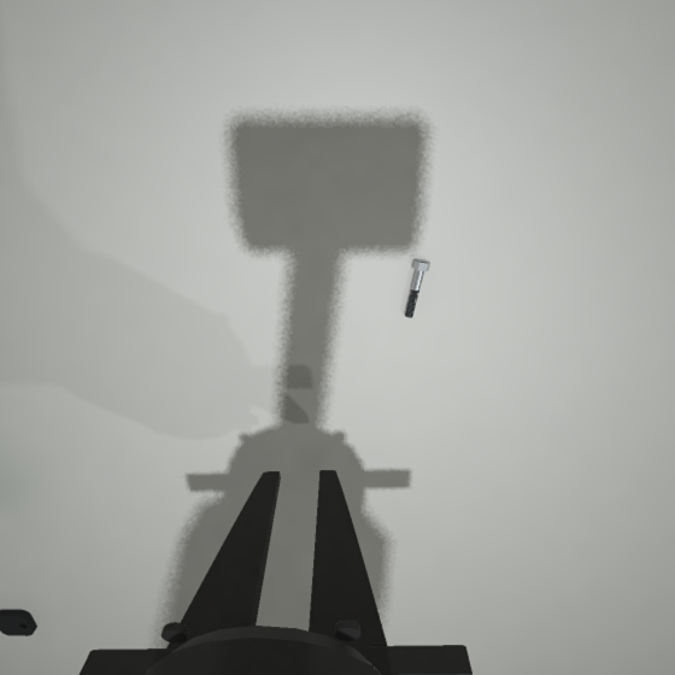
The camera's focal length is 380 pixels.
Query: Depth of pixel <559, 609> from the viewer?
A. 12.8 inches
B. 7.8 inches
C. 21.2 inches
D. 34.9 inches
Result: B.
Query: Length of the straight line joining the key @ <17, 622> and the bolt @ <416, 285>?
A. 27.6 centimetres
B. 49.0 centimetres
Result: A.
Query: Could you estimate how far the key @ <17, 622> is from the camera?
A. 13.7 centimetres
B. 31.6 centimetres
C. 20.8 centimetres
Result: C.
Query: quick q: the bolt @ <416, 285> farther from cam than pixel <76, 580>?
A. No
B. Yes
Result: A.
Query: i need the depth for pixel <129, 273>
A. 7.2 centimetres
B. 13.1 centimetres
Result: B.
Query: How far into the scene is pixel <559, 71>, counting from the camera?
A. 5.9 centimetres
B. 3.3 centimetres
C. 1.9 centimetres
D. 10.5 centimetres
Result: D.
